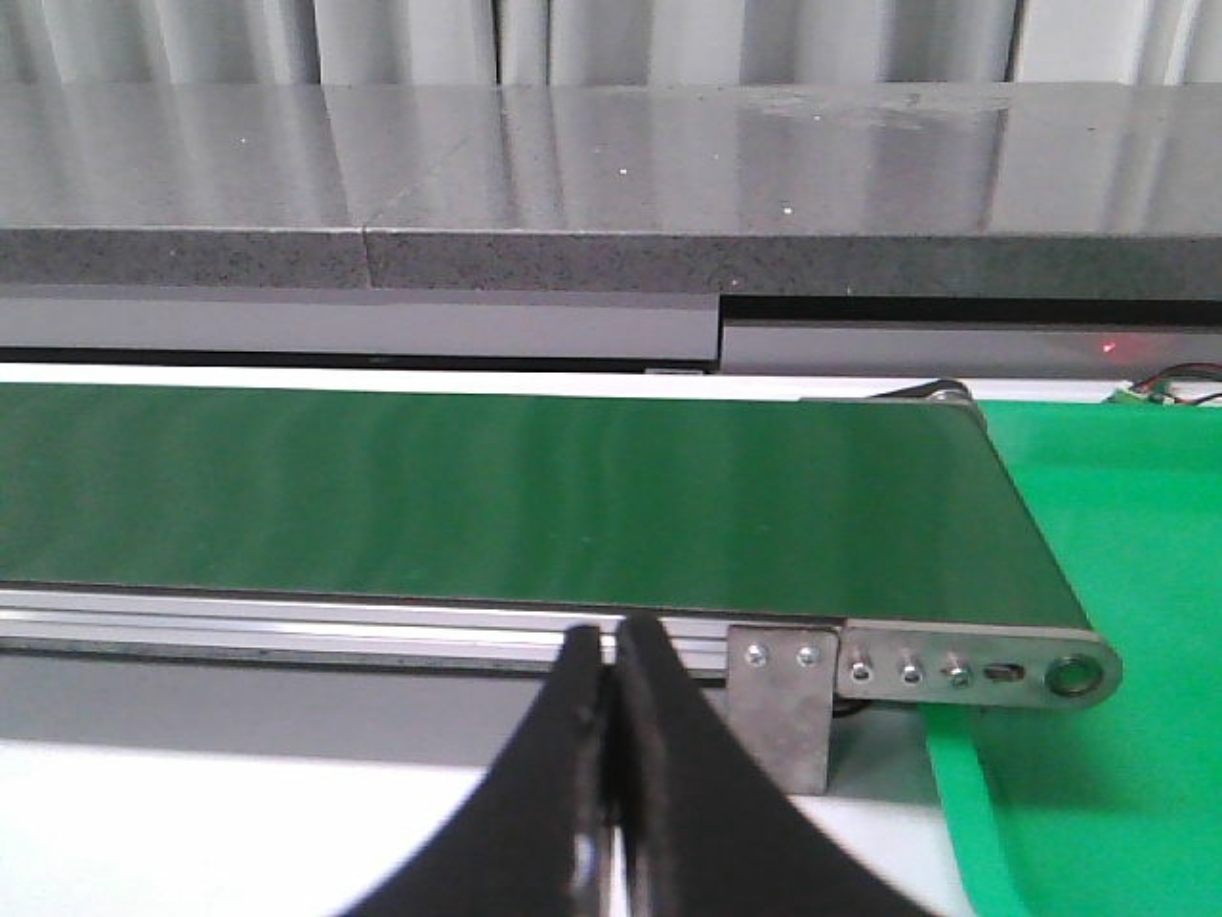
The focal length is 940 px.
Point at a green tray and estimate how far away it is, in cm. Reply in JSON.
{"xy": [1079, 812], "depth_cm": 30.7}
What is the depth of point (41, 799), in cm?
32.5
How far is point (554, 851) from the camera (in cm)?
6.8
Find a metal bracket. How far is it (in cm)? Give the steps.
Position in the image: (778, 667)
Edges: (727, 705), (832, 713)
Size in pixels = √((832 - 727)² + (713 - 705)²) = 105 px
True size ≈ 3.3 cm
Distance = focal length × true size / size in pixels = 940 × 3.3 / 105 = 29.5 cm
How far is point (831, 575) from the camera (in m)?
0.312
